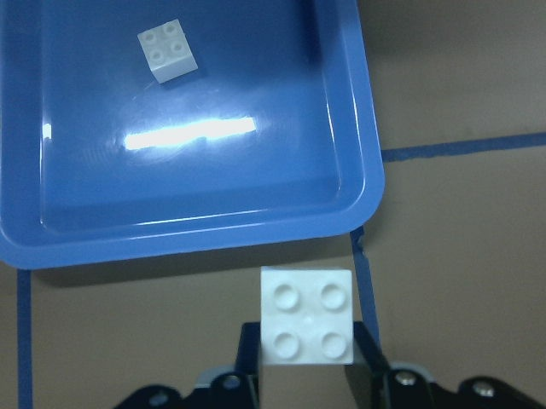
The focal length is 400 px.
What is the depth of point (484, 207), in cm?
27.7
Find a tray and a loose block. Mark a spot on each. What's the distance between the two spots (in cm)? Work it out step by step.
Tray: at (213, 187), depth ≈ 28.4 cm
Loose block: at (167, 48), depth ≈ 28.2 cm
Offset in the image plane ≈ 10.4 cm
Depth offset = 28.4 - 28.2 = 0.2 cm
Straight-line distance = sqrt(offset in the image plane^2 + depth offset^2) = sqrt(10.4^2 + 0.2^2) = 10.4 cm
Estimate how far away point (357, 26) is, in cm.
26.9
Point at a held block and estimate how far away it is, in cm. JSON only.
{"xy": [307, 316], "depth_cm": 13.6}
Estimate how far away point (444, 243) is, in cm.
27.4
